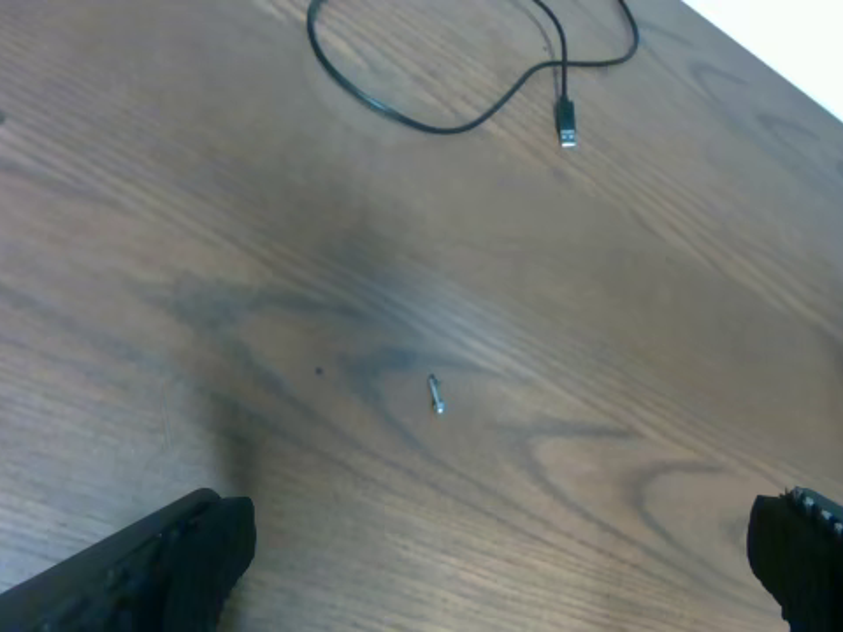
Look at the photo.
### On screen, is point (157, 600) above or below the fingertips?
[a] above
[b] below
[b]

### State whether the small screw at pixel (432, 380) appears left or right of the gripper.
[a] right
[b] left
[b]

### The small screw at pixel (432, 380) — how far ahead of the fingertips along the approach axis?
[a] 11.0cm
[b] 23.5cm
[b]

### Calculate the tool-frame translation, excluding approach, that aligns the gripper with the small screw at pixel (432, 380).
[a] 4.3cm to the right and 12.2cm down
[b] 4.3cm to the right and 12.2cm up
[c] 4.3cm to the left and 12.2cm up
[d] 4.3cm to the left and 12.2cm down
[d]

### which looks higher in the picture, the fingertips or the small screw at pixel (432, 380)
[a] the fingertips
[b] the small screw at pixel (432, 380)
[b]

